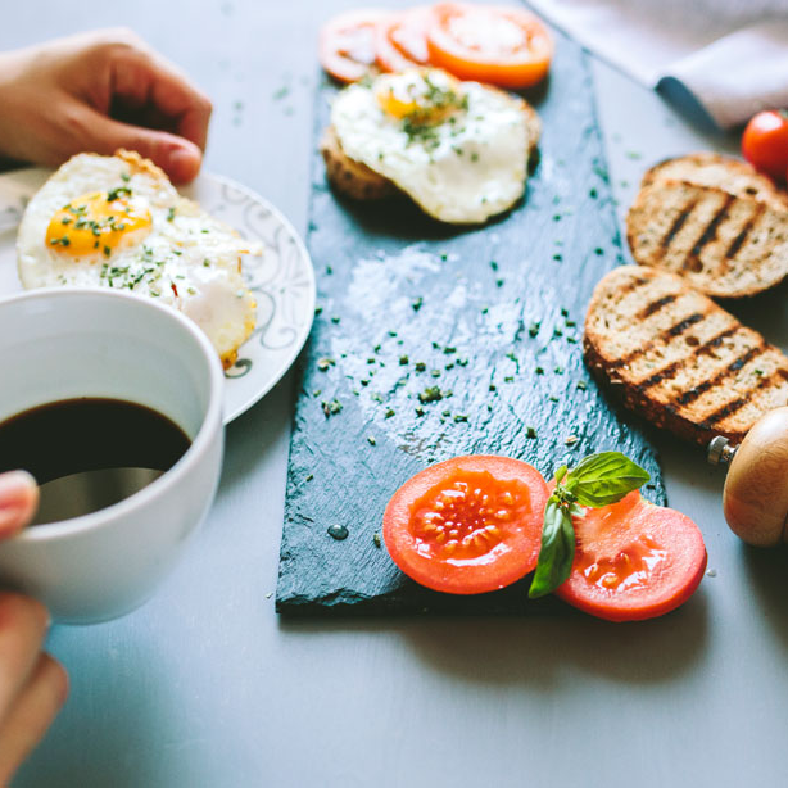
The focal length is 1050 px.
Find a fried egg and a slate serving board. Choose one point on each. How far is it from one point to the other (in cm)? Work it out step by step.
Fried egg: at (136, 245), depth: about 41.1 cm
Slate serving board: at (452, 351), depth: about 44.3 cm
Gap in the image plane: about 12.9 cm
Depth gap = 44.3 - 41.1 = 3.2 cm
Total distance = sqrt(gap in the image plane^2 + depth gap^2) = sqrt(12.9^2 + 3.2^2) = 13.3 cm
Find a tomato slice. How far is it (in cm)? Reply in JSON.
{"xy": [467, 524], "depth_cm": 36.4}
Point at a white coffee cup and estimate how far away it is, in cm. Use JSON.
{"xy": [25, 380], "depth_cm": 31.6}
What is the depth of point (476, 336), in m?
0.450
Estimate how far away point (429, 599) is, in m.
0.359
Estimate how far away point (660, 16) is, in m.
0.615
